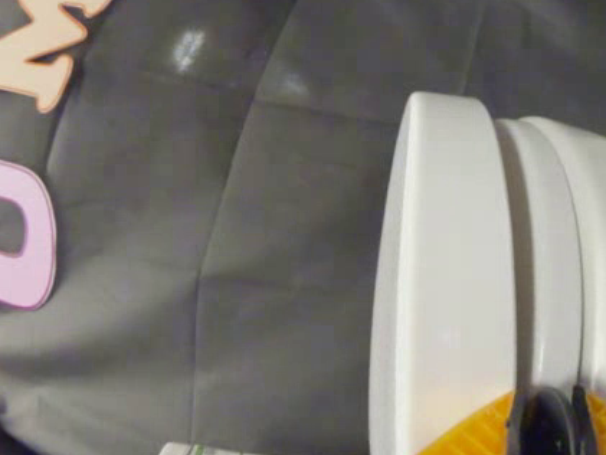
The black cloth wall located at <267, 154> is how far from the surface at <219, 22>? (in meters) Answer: The black cloth wall located at <267, 154> lies at a distance from the surface at <219, 22> of about 0.270 m.
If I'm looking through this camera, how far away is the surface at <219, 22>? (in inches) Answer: Looking through the camera, the surface at <219, 22> is about 27.8 in away.
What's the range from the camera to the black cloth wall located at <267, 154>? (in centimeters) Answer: In camera coordinates, the black cloth wall located at <267, 154> has a depth of 69.2 cm.
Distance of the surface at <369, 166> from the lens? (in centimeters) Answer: Looking through the camera, the surface at <369, 166> is about 68.0 cm away.
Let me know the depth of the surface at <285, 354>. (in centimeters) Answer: The range from the camera to the surface at <285, 354> is 67.5 cm.
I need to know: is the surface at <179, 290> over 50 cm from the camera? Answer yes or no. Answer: yes
